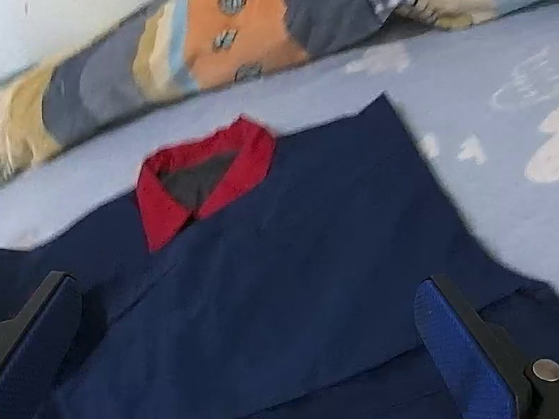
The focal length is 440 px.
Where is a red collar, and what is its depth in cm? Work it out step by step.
Pixel: (253, 144)
Edge pixels: (140, 211), (266, 129)
Apparent span = sqrt((266 - 140)^2 + (211 - 129)^2) = 150 px
Real span ≈ 17.3 cm
Depth = focal length * real span / apparent span = 440 * 17.3 / 150 = 50.7 cm
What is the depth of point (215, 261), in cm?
38.3
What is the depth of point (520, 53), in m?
0.416
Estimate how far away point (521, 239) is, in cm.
26.3
